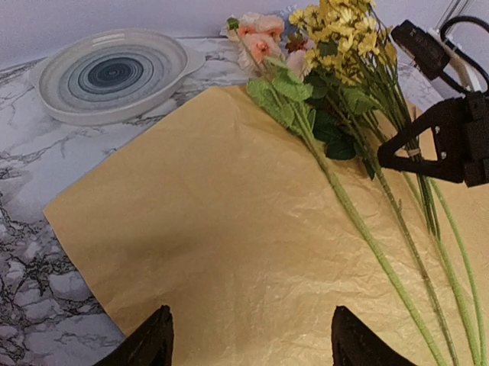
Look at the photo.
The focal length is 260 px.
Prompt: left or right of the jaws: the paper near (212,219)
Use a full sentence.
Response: Relative to the end effector, the paper falls on the left.

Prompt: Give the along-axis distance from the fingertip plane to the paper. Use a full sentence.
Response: Along the tool axis, the paper sits beyond the tool tip by 11.1 cm.

